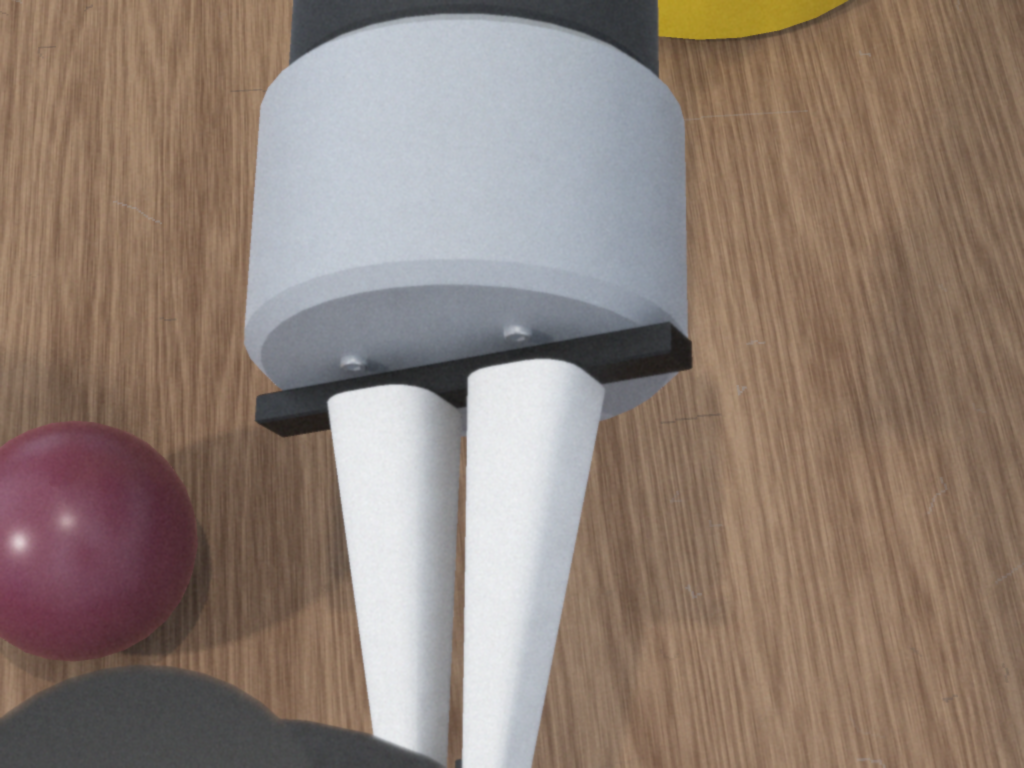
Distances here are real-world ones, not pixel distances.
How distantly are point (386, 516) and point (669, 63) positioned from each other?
0.908 ft

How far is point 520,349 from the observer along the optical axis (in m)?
0.366

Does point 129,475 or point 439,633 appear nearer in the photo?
point 439,633

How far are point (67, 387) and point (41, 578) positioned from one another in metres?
0.095

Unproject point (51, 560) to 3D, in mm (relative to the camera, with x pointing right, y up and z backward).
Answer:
(-103, -39, -453)

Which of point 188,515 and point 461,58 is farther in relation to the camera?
point 188,515

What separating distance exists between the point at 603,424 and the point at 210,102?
0.156 meters

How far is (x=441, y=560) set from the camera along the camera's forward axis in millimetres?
365

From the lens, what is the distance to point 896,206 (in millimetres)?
575

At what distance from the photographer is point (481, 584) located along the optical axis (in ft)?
1.146

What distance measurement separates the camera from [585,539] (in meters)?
0.516

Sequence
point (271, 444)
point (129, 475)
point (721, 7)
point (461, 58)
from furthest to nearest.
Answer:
point (721, 7), point (271, 444), point (129, 475), point (461, 58)

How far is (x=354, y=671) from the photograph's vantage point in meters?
0.495

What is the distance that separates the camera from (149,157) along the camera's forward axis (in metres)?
0.579

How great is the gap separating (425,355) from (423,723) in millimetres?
67

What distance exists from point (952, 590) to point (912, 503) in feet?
0.085

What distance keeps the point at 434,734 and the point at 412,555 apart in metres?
0.032

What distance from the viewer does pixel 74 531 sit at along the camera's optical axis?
0.454 metres

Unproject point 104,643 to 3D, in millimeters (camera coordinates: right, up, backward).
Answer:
(-94, -60, -467)

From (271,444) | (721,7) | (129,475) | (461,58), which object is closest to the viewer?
(461,58)

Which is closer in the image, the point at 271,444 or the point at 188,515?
the point at 188,515

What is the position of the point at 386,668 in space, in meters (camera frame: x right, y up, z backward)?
(-0.022, -0.050, -0.354)

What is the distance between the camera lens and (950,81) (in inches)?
23.62
